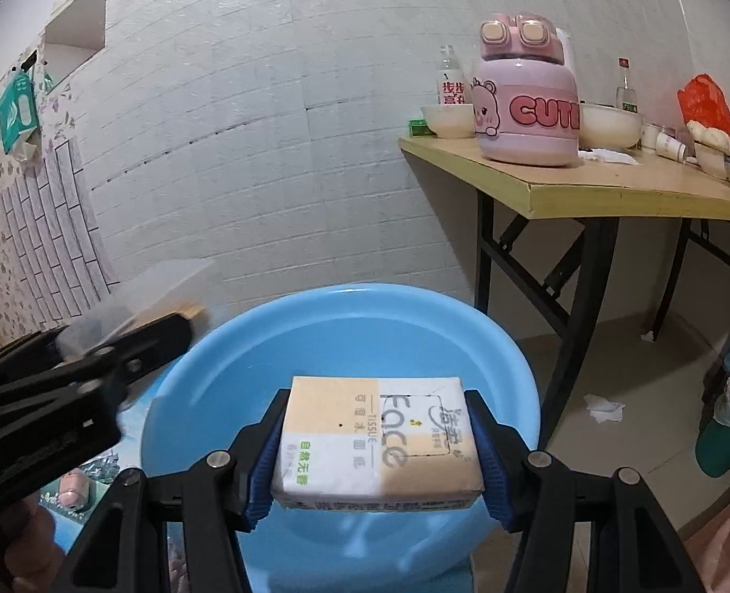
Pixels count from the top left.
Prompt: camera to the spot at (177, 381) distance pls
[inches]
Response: I'd say 8.3 inches.

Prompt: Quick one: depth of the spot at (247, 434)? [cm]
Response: Estimated at 8.5 centimeters.

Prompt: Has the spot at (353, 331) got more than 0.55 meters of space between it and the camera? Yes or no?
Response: No.

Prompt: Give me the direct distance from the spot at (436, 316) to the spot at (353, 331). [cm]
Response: About 8.2 centimeters apart.

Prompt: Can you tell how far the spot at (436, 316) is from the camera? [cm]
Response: Roughly 26.0 centimeters from the viewpoint.

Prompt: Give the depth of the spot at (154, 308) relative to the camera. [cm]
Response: Somewhere near 12.5 centimeters.

